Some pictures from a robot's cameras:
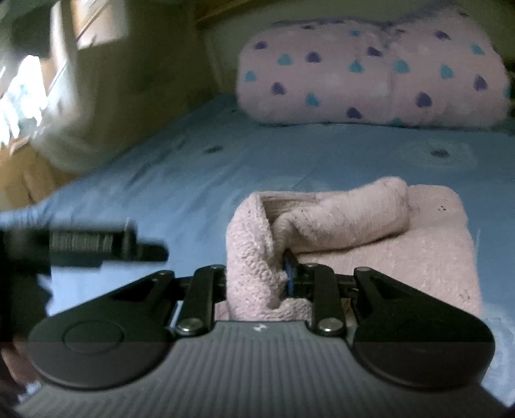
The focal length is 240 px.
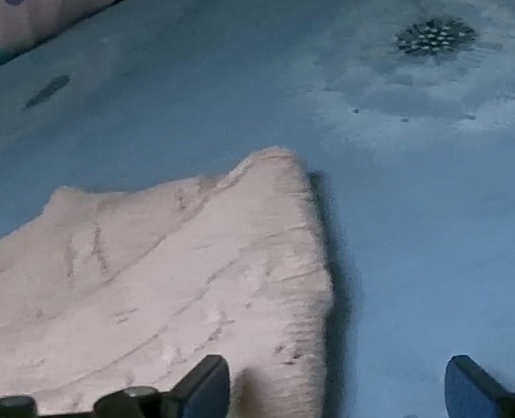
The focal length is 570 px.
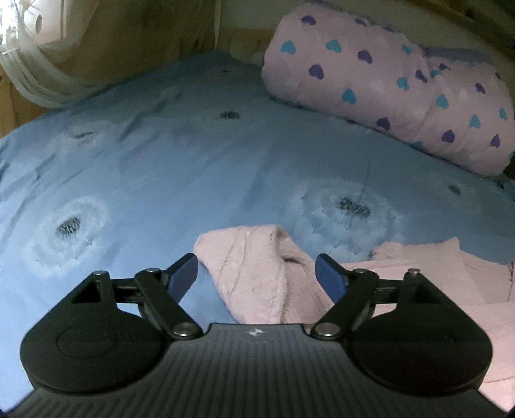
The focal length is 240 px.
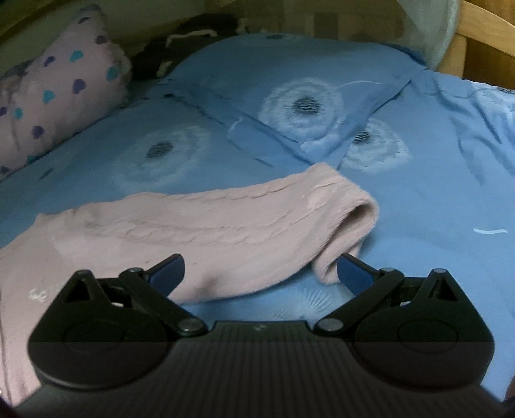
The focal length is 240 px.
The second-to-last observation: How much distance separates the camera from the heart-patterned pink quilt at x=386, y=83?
510 mm
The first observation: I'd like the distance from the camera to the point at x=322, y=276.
88 mm
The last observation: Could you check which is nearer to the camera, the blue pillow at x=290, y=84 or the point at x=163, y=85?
the blue pillow at x=290, y=84
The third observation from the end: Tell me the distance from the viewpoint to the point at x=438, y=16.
354 mm
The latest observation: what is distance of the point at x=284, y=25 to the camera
669 mm
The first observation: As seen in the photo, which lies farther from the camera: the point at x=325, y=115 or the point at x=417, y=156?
the point at x=325, y=115
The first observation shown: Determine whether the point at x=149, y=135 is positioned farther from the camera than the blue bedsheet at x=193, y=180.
yes
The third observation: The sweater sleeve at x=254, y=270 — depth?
188 mm
